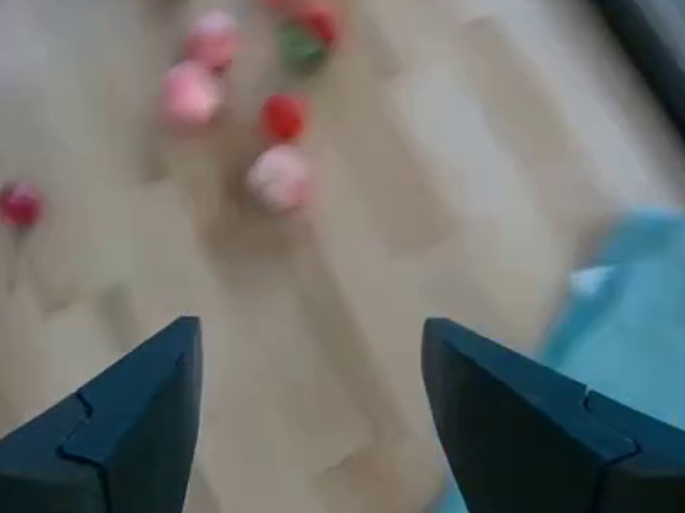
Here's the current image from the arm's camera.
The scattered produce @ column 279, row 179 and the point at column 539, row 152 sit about 6.0 inches from each other.
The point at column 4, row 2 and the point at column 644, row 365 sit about 16.0 inches from each other.
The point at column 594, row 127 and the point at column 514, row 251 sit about 3.6 inches from each other.
